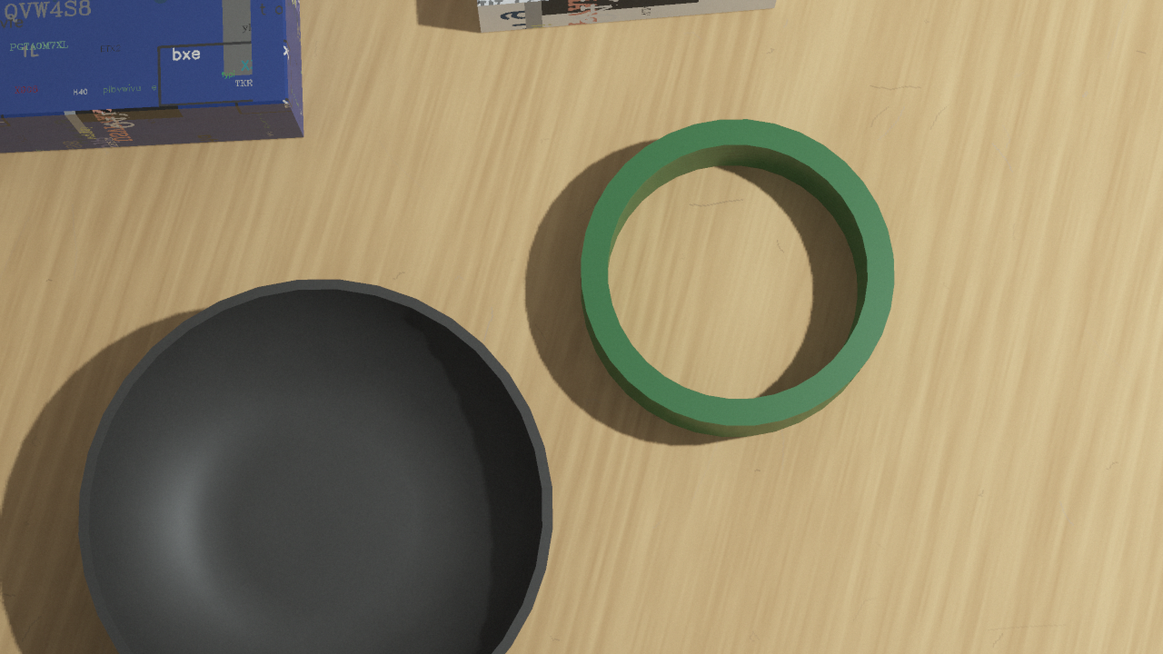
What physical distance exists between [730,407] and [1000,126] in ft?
0.417

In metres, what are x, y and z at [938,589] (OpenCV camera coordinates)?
(0.105, 0.078, 0.653)

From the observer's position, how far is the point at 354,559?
650 mm

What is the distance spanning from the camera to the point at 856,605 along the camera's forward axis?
652 mm

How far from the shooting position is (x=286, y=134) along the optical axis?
0.673 m

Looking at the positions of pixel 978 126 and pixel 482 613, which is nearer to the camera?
pixel 482 613

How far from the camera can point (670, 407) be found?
63.8 centimetres

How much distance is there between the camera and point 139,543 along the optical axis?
0.640m

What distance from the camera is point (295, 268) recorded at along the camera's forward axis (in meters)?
0.670

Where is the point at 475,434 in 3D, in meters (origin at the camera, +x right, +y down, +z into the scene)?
(-0.031, 0.032, 0.649)

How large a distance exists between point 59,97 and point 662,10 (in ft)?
0.599

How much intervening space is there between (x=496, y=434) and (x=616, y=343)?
0.144ft

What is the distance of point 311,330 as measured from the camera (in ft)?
2.132

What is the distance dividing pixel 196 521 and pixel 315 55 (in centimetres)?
14.8

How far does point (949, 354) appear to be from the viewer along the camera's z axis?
2.184 feet

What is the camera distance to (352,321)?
64.7 cm

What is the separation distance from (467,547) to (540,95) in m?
0.141

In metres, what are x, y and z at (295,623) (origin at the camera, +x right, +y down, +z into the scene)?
(-0.084, 0.087, 0.647)

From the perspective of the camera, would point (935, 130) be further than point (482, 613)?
Yes

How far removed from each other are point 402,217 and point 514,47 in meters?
0.064
